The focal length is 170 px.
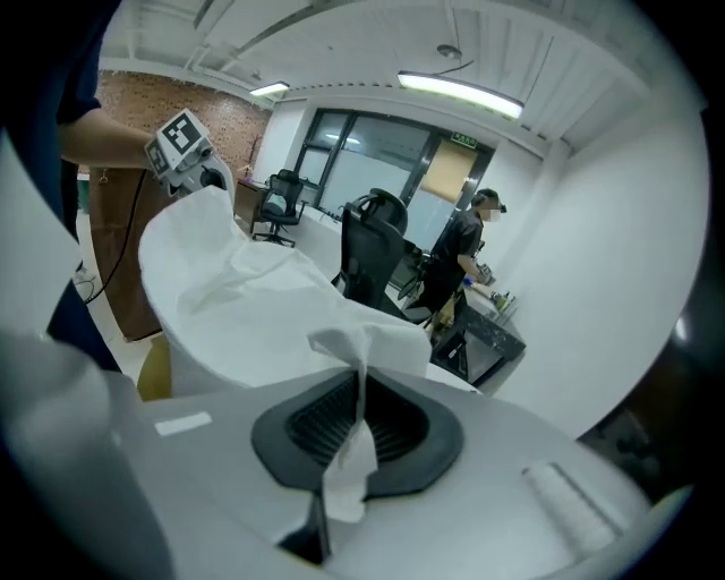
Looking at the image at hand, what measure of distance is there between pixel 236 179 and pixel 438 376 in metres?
5.068

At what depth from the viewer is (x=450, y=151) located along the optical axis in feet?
6.579

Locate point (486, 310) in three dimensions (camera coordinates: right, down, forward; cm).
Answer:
(83.8, 18.0, 101.8)

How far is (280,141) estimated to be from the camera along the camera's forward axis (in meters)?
2.840

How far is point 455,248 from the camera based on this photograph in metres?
1.219

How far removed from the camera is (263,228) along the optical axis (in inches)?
100.99

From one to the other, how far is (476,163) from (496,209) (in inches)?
59.59

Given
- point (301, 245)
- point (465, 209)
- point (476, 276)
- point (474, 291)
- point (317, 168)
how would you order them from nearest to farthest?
1. point (476, 276)
2. point (474, 291)
3. point (465, 209)
4. point (301, 245)
5. point (317, 168)

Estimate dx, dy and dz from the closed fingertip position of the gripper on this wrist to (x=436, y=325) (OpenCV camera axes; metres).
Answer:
(0.847, 0.422, 1.757)

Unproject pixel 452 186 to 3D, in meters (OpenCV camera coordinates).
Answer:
(1.299, -1.447, 2.145)

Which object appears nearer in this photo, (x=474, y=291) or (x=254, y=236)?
(x=474, y=291)

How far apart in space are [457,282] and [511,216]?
1.317m

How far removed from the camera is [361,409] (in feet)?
0.335

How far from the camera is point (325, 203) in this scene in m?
3.129

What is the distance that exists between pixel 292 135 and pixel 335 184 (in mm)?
1509

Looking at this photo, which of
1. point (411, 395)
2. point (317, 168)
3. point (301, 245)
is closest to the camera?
point (411, 395)

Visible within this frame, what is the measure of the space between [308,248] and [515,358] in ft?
8.885

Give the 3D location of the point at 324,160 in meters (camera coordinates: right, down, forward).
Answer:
(-0.786, -2.477, 2.916)

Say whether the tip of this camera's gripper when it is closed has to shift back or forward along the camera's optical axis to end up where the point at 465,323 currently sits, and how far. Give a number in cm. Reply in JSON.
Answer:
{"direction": "forward", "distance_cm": 86.1}

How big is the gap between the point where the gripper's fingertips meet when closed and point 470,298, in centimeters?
125.1

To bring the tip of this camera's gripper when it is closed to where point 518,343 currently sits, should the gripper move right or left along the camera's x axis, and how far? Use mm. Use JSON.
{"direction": "right", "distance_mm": 975}

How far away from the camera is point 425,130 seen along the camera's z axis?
2064 mm

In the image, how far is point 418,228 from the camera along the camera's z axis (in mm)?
2541

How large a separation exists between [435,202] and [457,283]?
164.2 centimetres

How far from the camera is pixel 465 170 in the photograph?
6.555 ft

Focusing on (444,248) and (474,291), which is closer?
(444,248)

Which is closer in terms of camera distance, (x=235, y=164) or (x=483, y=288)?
(x=483, y=288)
